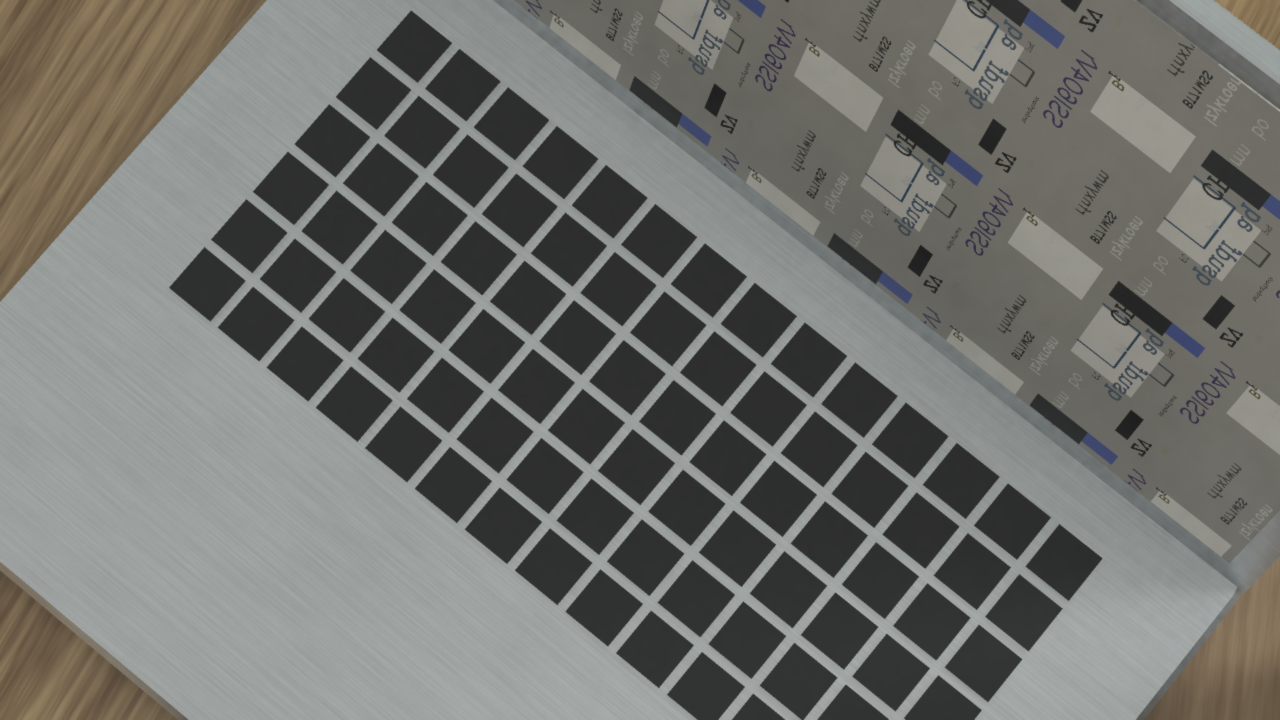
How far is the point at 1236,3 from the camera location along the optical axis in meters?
1.991

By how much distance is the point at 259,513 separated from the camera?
3.124ft

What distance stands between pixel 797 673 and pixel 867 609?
28 mm

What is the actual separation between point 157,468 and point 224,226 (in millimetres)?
75

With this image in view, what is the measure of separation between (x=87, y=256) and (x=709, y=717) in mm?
229

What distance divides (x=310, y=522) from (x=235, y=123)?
0.123m

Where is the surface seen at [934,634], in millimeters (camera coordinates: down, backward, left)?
(79, -944, -85)

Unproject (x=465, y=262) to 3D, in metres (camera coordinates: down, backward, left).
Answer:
(-0.029, -0.967, 0.052)

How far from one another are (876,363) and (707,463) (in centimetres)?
5.8

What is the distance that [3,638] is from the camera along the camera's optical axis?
37.66 inches

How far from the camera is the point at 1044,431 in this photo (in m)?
0.956

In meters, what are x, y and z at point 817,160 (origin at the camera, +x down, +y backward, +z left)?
(-0.057, -0.930, -0.051)

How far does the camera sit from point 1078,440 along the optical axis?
94.7 cm

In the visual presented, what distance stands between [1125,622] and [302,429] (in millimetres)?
246

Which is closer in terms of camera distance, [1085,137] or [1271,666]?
[1085,137]

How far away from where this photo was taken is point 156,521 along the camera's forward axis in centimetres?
95.2

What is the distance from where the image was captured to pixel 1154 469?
93.1cm

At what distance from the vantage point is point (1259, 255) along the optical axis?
0.826 meters

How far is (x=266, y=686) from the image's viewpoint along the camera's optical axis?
3.090 ft

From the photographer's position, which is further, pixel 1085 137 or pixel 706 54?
pixel 706 54
